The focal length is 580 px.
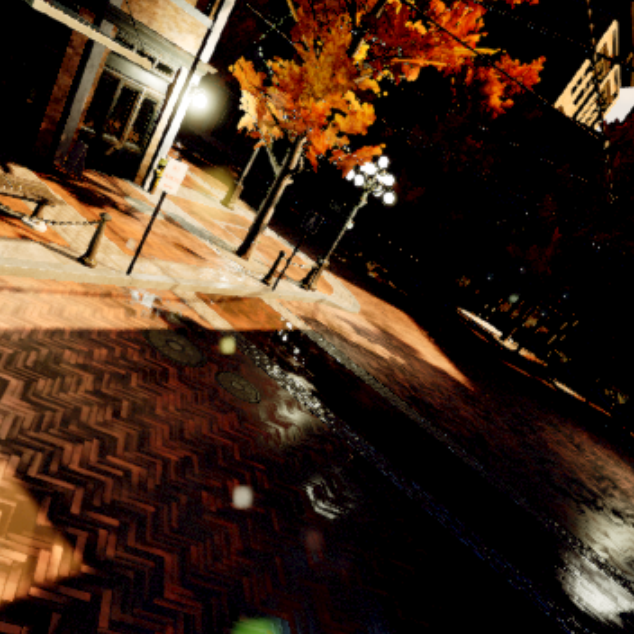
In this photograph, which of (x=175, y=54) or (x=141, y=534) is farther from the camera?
(x=175, y=54)

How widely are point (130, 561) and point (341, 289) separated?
15.4 meters

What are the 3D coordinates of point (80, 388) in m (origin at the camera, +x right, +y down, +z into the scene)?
(-2.66, 0.80, 6.09)

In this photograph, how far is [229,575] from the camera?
4827 mm

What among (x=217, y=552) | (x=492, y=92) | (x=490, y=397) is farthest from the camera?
(x=492, y=92)

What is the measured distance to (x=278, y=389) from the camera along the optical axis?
363 inches

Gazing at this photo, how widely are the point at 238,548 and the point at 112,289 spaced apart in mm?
5308

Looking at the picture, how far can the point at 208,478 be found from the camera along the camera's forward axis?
235 inches

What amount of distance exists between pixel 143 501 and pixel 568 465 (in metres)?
13.4

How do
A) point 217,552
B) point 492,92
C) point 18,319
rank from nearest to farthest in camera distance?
point 217,552 → point 18,319 → point 492,92

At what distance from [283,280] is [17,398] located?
10.5m

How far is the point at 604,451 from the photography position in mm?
20098

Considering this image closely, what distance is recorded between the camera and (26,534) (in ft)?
12.9

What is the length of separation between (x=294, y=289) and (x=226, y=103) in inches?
1142

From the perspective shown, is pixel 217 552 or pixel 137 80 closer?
pixel 217 552

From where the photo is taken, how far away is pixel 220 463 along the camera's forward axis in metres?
6.36

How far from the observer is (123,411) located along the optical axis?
6167 millimetres

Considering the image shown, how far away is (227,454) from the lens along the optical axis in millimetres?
6620

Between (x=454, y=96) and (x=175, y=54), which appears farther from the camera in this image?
(x=454, y=96)

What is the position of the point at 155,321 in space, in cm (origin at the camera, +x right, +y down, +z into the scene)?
(-257, 11, 888)

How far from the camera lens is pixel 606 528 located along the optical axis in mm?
12455

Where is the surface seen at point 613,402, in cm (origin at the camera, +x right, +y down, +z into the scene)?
(1297, 414, 2768)

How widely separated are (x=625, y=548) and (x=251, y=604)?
10194 millimetres
